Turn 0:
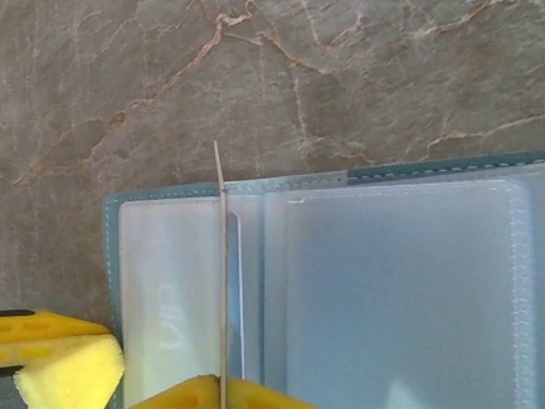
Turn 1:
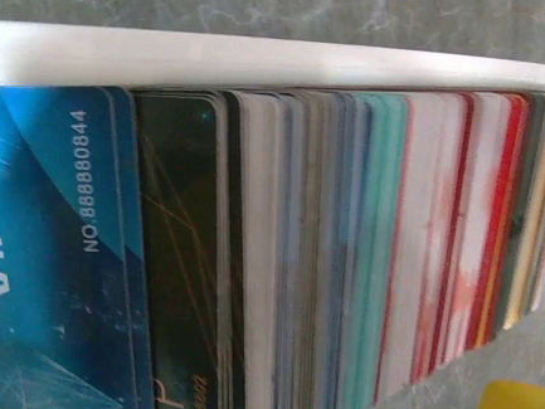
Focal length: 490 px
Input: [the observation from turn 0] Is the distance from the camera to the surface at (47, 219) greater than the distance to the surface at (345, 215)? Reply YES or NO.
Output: YES.
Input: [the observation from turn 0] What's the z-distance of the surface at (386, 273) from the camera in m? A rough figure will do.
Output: 0.11
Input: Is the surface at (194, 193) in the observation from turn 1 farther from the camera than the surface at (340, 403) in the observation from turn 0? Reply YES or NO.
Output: NO.
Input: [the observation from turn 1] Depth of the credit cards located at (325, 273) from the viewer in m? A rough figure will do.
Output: 0.11
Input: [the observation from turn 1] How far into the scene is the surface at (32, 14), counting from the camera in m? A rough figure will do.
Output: 0.10
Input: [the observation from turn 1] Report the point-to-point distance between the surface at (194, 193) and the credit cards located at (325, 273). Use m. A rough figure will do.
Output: 0.04
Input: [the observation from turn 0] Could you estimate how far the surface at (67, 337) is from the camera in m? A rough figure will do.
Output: 0.16
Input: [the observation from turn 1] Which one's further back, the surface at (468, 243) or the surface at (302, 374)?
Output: surface at (468, 243)
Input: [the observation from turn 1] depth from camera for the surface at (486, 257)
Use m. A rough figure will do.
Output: 0.16
